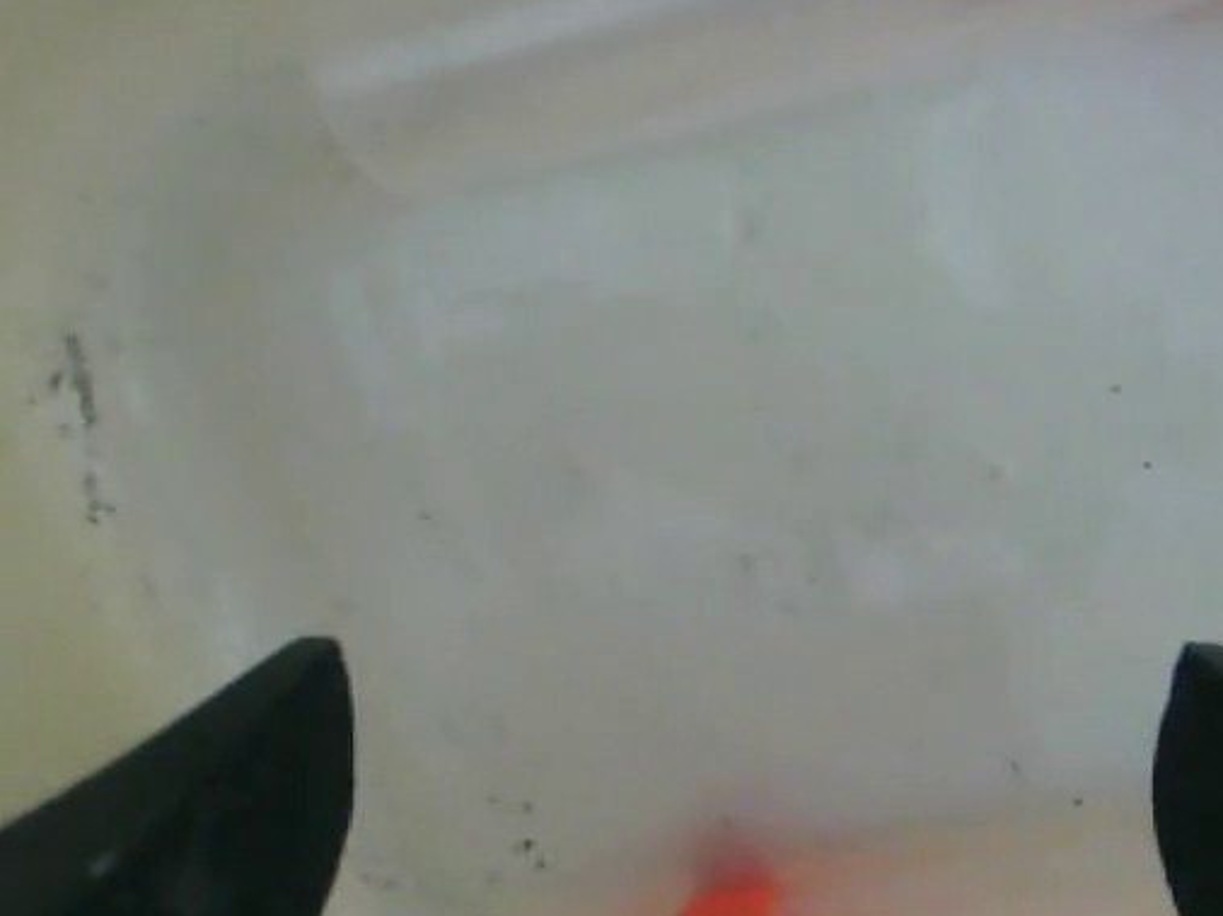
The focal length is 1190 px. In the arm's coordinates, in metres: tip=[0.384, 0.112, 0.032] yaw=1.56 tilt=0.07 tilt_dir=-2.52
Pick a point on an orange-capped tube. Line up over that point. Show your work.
Orange-capped tube: pixel (535, 25)
Where the gripper would land: (773, 589)
Offset right in the image: about -0.028 m
Offset up in the image: about 0.068 m
Image right, in the arm's axes = (cos(yaw), sin(yaw)) = (cos(1.56), sin(1.56)) = (0.011, 1.000)
Image up, in the arm's axes = (-sin(yaw), cos(yaw)) = (-1.000, 0.011)
Move = offset right * image right + offset up * image up = -0.028 * (0.011, 1.000) + 0.068 * (-1.000, 0.011) = (-0.068, -0.027) m
Goal = tip + move = (0.384, 0.112) + (-0.068, -0.027) = (0.316, 0.085) m
Distance to move = sqrt((-0.068)^2 + (-0.027)^2) = 0.073 m
Lined up already (within 0.02 m)? 0.073 >= 0.02, so no
